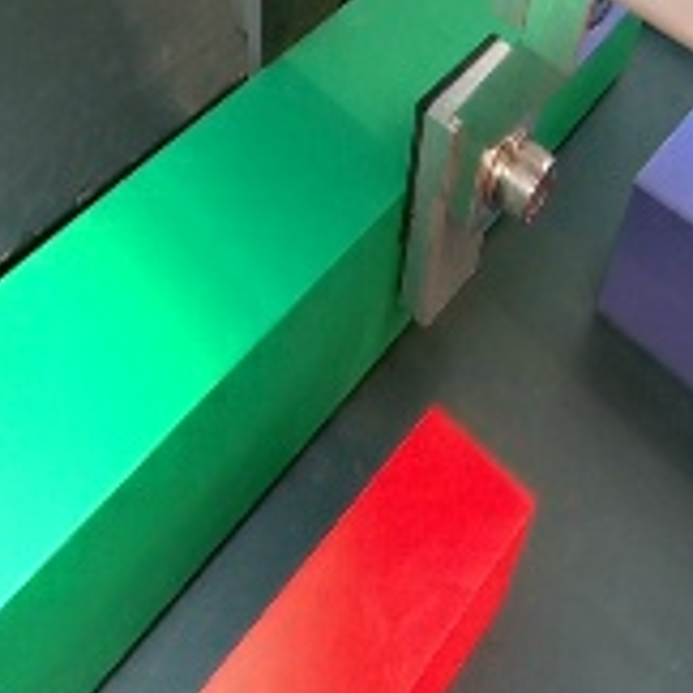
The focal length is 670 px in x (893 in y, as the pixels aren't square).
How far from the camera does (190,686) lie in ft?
0.384

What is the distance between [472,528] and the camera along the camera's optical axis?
9.9cm

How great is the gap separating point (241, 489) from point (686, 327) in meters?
0.095

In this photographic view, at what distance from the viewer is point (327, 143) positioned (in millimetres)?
142

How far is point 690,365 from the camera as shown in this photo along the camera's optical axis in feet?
0.479

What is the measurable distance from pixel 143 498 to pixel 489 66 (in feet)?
0.280

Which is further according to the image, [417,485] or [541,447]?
[541,447]

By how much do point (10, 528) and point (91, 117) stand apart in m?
0.091

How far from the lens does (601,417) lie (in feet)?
0.476

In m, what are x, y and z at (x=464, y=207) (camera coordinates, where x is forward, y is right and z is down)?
(0.129, 0.022, -0.020)

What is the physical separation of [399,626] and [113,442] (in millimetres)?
50

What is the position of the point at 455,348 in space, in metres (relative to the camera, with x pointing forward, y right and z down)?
(0.154, 0.025, 0.000)

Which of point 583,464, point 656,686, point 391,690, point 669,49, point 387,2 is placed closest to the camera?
point 391,690

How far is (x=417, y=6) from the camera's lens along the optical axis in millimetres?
167

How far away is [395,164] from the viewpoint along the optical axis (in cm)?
14.0

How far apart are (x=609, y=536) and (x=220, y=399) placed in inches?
3.05

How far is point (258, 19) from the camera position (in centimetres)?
14.9

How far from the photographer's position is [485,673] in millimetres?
119

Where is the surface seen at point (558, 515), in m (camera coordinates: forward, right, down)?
(0.134, 0.042, 0.025)

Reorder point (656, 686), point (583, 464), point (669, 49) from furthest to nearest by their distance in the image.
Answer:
point (669, 49) → point (583, 464) → point (656, 686)

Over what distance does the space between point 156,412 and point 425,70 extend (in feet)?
0.288

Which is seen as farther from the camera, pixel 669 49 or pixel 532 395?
pixel 669 49
